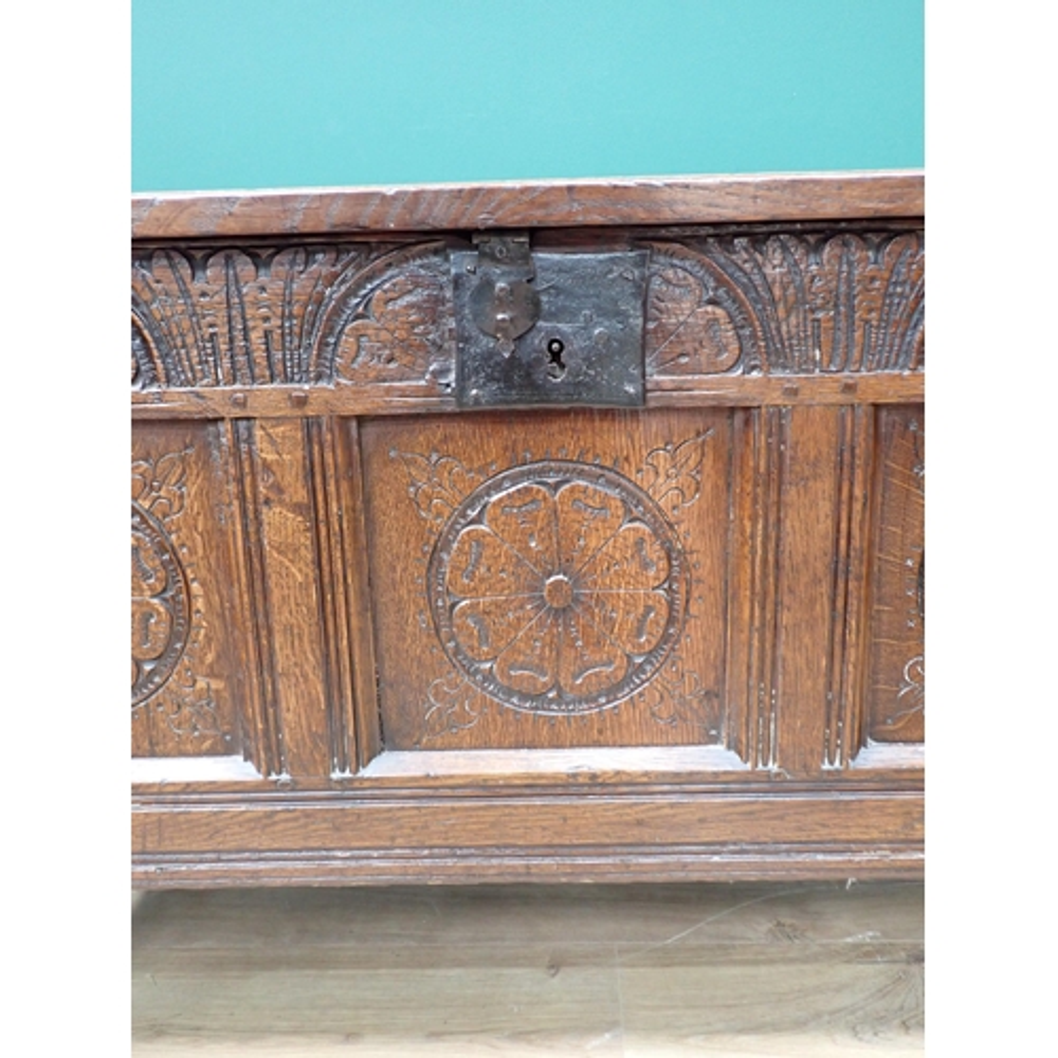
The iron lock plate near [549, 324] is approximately 5.8 inches in width.
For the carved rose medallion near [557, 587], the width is 8.2 inches.
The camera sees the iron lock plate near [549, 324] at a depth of 43.6 inches.
